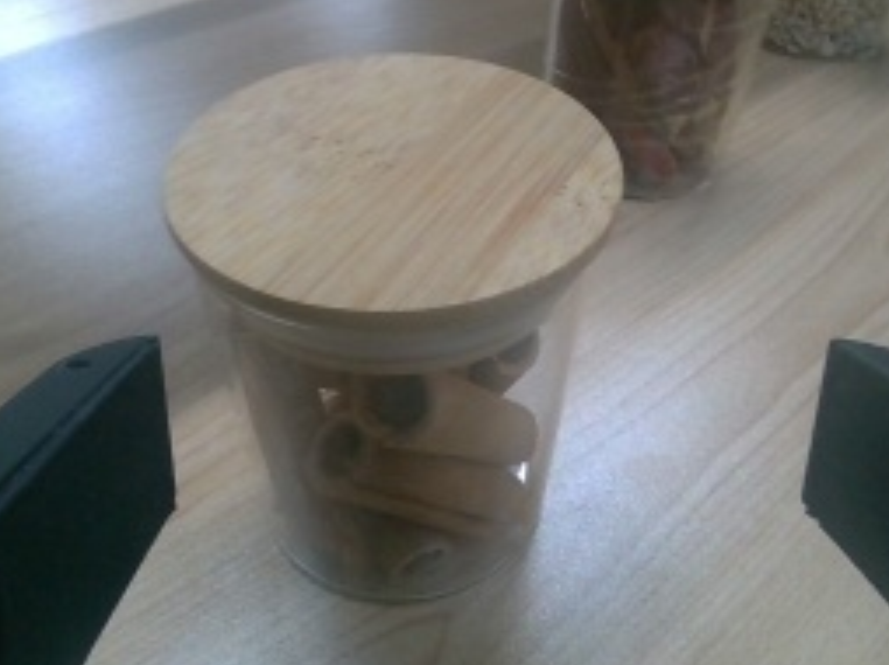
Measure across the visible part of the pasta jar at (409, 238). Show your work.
Real size ~ 9.8 cm
Edges: (348, 61), (517, 547)
Apparent size = sqrt((517 - 348)**2 + (547 - 61)**2) = 515 px
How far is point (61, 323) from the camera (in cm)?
20.9
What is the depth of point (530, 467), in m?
0.14
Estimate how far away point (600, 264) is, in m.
0.23
